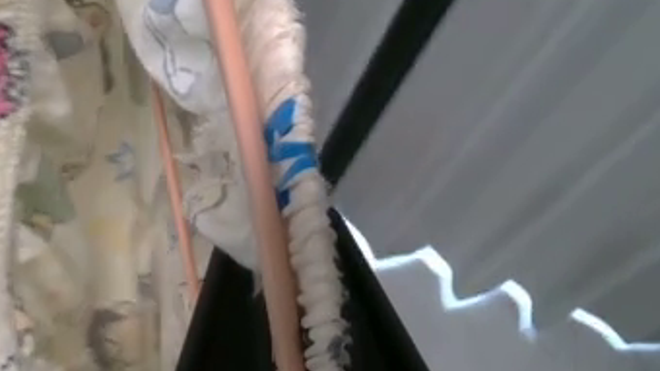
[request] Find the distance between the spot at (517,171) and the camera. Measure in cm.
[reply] 120 cm
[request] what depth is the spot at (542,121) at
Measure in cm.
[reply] 110 cm
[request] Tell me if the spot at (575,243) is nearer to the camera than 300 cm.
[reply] yes
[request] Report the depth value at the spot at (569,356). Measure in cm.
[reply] 150 cm
